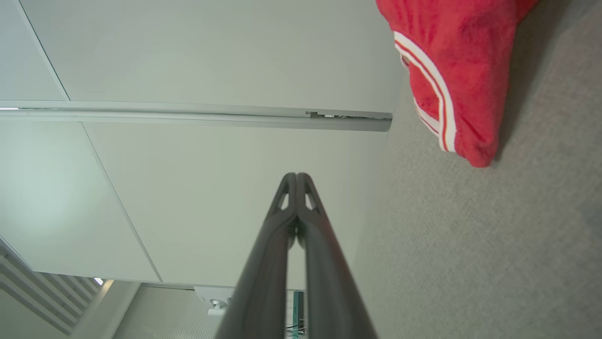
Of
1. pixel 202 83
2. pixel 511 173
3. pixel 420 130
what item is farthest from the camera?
pixel 202 83

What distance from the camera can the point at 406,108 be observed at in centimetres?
34.0

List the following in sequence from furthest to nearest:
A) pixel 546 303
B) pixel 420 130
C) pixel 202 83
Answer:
pixel 202 83 → pixel 420 130 → pixel 546 303

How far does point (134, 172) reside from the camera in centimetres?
90.4

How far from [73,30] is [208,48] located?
0.39m

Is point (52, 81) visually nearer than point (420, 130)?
No

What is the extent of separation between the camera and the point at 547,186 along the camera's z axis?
0.13 meters

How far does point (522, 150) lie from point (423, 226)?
141mm

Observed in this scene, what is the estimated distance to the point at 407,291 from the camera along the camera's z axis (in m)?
0.29

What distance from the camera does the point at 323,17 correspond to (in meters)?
0.57

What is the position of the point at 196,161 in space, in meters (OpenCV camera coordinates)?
(-0.379, -0.024, 0.858)

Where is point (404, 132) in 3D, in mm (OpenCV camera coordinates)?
(155, -53, 338)

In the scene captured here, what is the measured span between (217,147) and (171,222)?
514 millimetres

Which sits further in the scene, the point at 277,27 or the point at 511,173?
the point at 277,27

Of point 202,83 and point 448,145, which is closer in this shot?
point 448,145

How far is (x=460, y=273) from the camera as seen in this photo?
0.20 m

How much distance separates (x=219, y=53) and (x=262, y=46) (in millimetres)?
124

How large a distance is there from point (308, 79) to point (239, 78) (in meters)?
0.20

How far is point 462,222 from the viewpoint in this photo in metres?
0.20

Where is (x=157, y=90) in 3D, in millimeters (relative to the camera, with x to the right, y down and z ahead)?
(-439, -242, 709)

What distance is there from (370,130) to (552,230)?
0.66m

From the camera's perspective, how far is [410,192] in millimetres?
302

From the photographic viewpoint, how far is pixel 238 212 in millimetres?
1004
